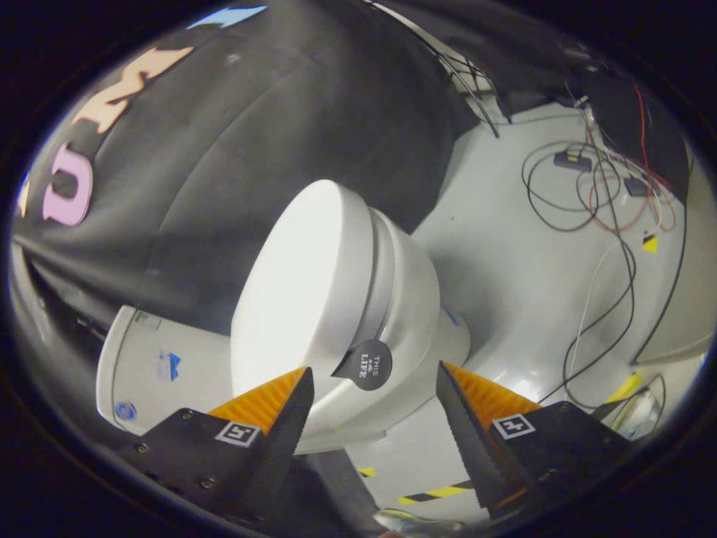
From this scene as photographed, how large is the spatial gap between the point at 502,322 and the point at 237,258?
77.7cm

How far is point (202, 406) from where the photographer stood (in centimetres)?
31.4

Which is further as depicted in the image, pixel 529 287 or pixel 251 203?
pixel 251 203

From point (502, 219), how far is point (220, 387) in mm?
826

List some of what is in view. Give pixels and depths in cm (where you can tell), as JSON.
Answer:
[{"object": "floor", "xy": [523, 277], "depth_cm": 47.5}, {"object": "toilet lid", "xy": [296, 287]}, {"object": "bowl", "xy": [411, 299]}]

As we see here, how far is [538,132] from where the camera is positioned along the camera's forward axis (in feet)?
1.907

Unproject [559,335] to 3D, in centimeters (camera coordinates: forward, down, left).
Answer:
(34.3, 14.7, -39.1)

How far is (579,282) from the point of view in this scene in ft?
1.151

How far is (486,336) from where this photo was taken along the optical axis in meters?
0.487

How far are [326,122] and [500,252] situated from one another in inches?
24.29

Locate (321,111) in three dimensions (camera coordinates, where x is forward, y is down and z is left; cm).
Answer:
(52.6, -48.7, 10.8)

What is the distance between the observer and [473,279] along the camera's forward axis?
0.595 metres

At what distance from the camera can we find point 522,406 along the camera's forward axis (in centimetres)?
7.4

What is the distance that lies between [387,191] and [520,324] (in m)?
0.594

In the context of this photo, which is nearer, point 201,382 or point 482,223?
point 201,382

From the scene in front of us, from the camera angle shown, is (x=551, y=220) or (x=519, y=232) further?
(x=519, y=232)

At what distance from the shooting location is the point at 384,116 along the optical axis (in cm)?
59.0

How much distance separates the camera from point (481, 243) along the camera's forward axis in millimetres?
623
